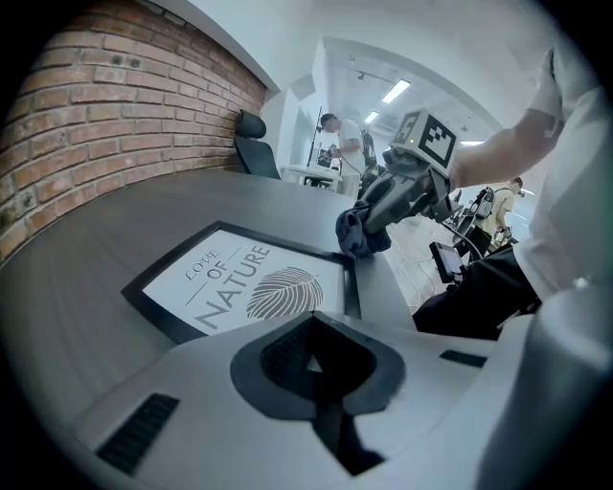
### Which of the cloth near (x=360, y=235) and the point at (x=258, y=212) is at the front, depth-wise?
the cloth near (x=360, y=235)

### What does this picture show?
A fisheye view shows a person using a hand-held gripper to hold a dark cloth beside a framed print on a table, with a brick wall and other people in the background.

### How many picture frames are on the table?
One picture frame

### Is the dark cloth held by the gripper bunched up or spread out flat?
The dark cloth is bunched up.

